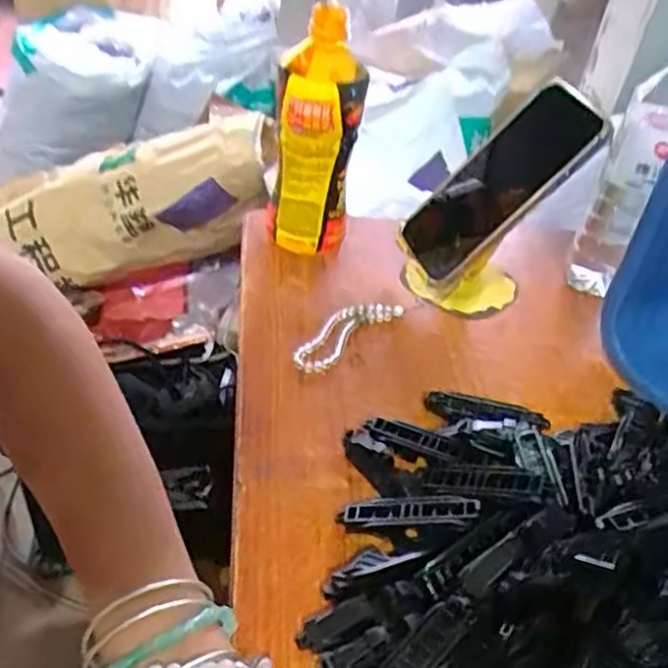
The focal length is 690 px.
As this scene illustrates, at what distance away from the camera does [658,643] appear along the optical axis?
12.36 inches

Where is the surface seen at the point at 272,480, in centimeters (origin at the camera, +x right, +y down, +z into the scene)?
(-3.7, 8.9, 41.7)

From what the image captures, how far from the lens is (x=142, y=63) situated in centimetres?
130.4

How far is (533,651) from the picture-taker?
1.066 feet

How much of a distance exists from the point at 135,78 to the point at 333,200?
0.900m

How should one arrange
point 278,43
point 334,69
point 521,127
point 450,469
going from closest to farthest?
point 450,469
point 334,69
point 521,127
point 278,43

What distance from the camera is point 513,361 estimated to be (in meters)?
0.523

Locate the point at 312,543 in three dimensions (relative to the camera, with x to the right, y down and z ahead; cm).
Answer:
(-1.2, 11.6, 38.0)

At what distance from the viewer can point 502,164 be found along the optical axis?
81.2 cm

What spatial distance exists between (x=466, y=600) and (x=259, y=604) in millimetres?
105

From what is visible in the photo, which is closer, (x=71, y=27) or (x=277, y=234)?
(x=277, y=234)

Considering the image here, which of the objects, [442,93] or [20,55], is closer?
[442,93]

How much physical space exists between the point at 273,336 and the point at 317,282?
0.281ft

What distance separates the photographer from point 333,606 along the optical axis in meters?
0.347

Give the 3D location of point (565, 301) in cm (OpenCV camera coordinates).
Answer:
(20.4, -2.9, 61.2)

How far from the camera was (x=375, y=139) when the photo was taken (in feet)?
3.460

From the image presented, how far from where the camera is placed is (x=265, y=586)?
1.180 feet

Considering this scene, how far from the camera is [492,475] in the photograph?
15.50 inches

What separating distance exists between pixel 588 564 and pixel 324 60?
40.5 centimetres

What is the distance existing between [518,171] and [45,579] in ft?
2.730

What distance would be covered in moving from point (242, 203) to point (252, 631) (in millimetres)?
564

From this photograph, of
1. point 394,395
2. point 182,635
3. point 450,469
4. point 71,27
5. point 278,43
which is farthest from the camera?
point 71,27

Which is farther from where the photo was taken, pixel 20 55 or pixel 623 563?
pixel 20 55
